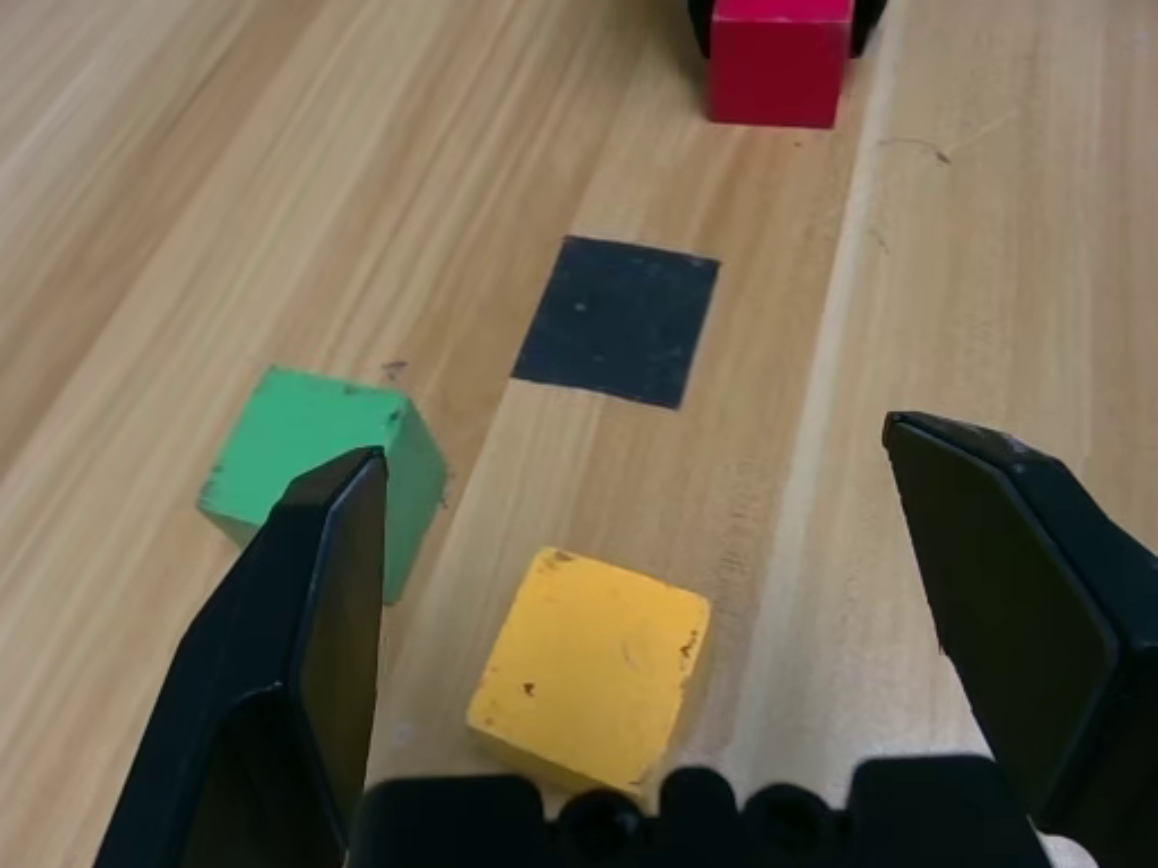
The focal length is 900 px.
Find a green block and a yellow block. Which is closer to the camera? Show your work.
Green block: at (299, 421), depth: about 21.7 cm
Yellow block: at (591, 663), depth: about 17.7 cm
Depths: 17.7 < 21.7
Answer: yellow block
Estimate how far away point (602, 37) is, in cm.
33.0
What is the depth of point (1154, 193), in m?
0.261
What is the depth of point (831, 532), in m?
0.224
